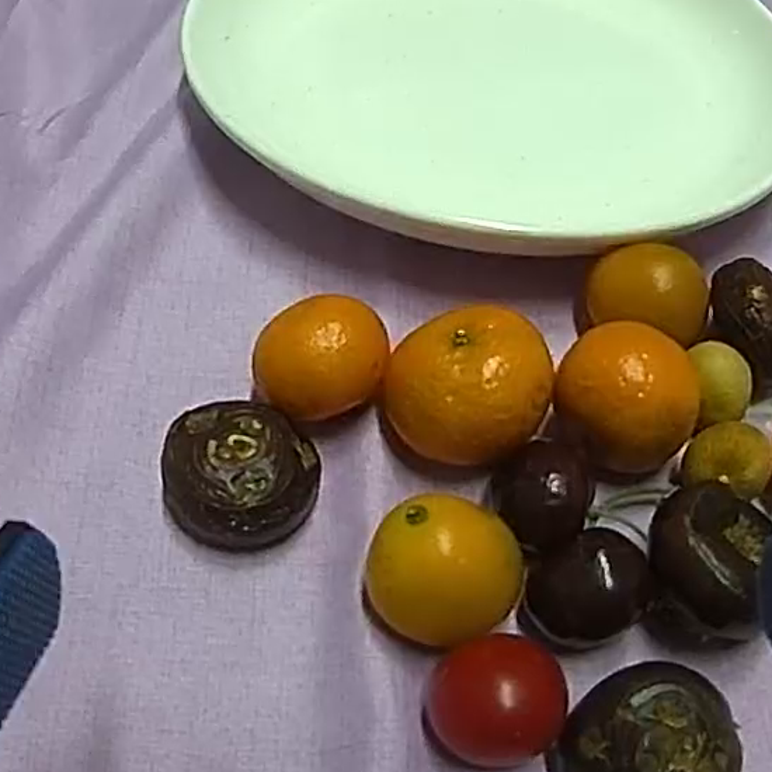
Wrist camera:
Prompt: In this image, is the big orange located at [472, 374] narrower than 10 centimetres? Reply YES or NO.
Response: YES

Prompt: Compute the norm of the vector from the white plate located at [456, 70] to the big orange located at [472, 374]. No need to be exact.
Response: Roughly 18 centimetres

